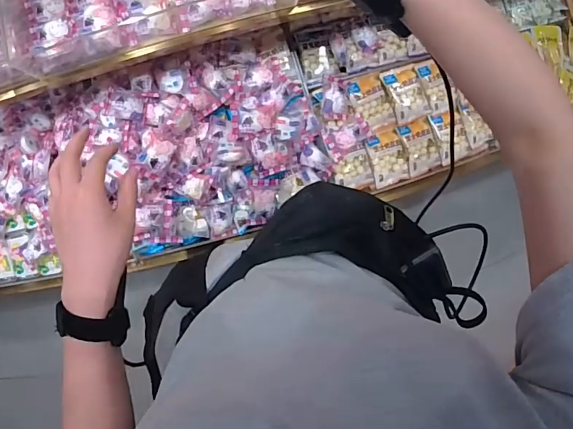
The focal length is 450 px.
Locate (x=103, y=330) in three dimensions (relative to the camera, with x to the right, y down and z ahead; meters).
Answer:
(-0.140, 0.097, 0.326)

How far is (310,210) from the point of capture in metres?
0.444

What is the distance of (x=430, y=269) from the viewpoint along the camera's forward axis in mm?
436

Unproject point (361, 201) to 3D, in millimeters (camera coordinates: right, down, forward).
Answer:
(76, -11, 450)

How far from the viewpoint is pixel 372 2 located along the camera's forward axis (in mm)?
277

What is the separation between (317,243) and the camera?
1.344 ft

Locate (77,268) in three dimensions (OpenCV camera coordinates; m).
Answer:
(-0.161, 0.047, 0.323)

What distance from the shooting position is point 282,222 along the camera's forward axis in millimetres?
453

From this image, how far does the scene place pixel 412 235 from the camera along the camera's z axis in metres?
0.452

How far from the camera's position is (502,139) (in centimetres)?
28.5

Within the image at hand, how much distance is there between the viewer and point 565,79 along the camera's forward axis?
0.702m

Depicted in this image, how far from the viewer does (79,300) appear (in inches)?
12.61

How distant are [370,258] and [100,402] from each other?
26.9 centimetres
